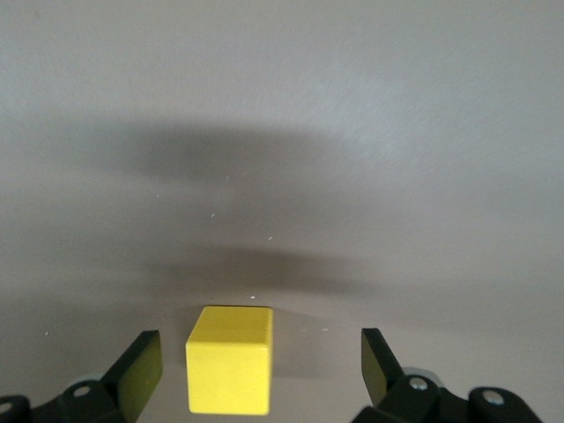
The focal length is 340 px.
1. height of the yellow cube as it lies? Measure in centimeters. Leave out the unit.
5.1
